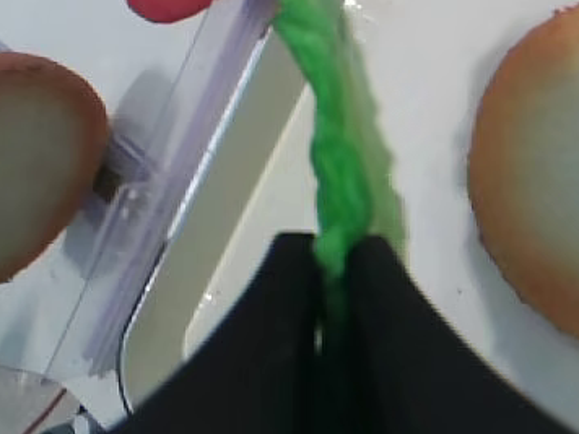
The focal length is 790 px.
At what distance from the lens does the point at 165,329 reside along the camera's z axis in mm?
287

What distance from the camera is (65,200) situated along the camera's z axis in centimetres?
29.6

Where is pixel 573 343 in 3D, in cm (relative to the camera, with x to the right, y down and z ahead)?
(8.0, 3.5, 22.6)

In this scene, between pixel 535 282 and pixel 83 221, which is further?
pixel 83 221

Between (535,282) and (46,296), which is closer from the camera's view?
(535,282)

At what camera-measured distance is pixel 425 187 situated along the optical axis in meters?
0.241

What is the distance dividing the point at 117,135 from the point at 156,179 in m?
0.026

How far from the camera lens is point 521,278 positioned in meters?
0.205

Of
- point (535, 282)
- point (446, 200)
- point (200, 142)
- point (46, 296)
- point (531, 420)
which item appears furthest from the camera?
point (46, 296)

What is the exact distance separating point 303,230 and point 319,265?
0.154m

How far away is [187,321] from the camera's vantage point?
291 mm

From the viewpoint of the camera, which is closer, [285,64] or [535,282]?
[535,282]

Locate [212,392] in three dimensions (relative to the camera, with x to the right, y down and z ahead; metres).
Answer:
(-0.007, 0.016, 0.079)

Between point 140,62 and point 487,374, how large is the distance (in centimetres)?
24.3

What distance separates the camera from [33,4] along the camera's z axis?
1.082ft

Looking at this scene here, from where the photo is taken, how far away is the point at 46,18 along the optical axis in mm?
327

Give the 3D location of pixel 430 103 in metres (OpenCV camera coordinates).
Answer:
(0.043, -0.034, 0.237)

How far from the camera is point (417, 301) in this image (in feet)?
0.318

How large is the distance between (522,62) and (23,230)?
0.592ft

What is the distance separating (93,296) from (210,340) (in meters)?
0.237

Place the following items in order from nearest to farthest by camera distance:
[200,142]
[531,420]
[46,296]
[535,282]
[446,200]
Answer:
[531,420] → [535,282] → [446,200] → [200,142] → [46,296]

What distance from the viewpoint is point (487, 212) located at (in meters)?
0.209

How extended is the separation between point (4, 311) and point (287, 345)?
285mm
